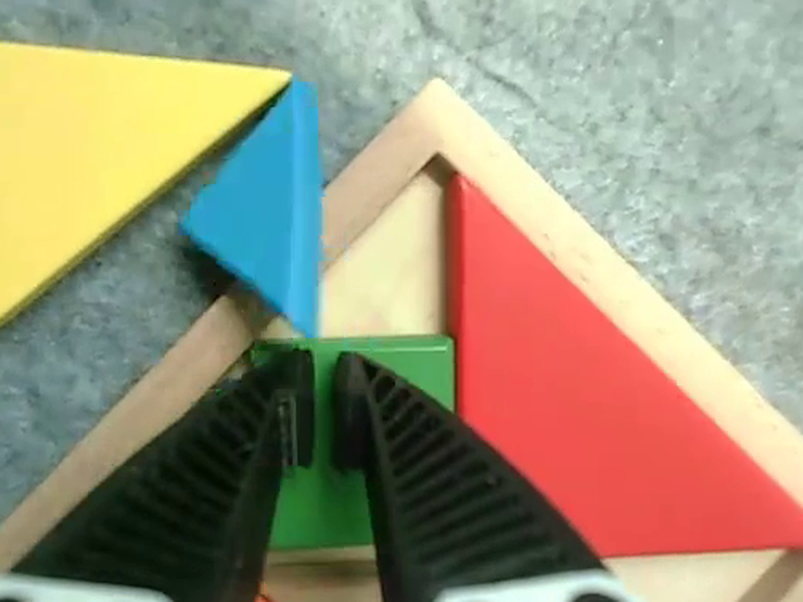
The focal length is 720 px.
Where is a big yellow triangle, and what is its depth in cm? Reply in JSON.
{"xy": [26, 157], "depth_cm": 12.0}
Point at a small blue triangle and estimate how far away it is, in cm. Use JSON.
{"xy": [261, 212], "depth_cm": 11.6}
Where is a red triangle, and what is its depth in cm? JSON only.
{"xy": [584, 397], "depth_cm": 12.6}
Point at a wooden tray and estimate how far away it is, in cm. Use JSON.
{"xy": [552, 234], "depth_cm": 12.6}
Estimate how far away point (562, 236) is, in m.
0.13
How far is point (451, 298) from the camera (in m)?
0.13
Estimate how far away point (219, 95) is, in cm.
12.2
